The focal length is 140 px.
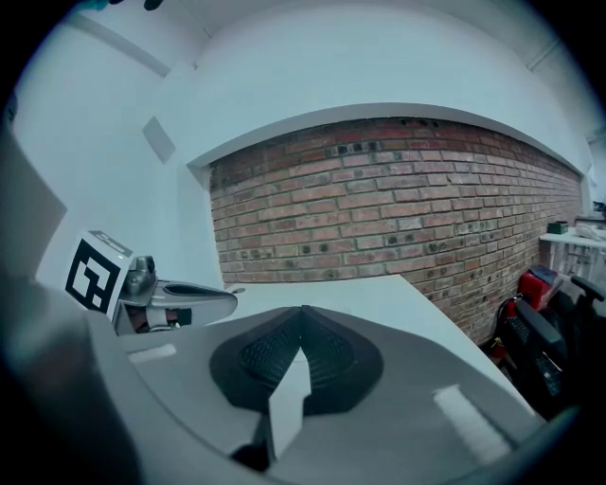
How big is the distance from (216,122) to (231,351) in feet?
2.76

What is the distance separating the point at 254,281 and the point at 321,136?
0.77 meters

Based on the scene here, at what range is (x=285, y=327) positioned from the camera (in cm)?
8.5

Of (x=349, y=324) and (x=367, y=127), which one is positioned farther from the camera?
(x=367, y=127)

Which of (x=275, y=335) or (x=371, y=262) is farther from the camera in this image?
(x=371, y=262)

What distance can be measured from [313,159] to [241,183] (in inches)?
14.65

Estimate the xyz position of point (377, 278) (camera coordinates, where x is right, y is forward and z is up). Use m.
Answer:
(0.306, 0.539, -0.159)

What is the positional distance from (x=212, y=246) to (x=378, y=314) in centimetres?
81.4

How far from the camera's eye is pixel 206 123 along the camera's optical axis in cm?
50.8

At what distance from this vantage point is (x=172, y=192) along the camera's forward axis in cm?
52.0

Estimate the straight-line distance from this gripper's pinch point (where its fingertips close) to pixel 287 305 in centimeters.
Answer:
39.5

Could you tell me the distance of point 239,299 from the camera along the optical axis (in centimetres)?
52.8

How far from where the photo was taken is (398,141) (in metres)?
0.49

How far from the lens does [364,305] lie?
38.3 cm

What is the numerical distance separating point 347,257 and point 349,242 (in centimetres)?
6.4

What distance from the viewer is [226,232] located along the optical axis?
2.322 ft

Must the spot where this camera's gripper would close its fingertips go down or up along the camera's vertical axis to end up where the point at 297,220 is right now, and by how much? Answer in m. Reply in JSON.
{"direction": "up", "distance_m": 0.141}

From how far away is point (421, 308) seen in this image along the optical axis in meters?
0.29

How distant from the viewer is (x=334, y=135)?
54.6cm

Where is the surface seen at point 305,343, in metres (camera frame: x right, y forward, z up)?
(0.002, 0.096, -0.079)

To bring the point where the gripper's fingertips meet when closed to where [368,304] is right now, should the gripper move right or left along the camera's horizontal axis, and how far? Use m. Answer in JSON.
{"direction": "right", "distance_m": 0.203}

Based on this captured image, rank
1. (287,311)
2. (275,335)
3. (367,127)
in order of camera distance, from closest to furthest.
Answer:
(275,335) → (287,311) → (367,127)

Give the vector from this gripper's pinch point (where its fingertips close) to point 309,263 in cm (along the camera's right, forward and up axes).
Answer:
(3.6, 51.8, -5.0)

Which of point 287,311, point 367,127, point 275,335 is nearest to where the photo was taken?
point 275,335

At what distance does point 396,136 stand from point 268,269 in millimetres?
854

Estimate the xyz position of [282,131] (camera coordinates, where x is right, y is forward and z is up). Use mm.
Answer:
(-85, 521, 466)

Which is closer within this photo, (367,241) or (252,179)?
(367,241)
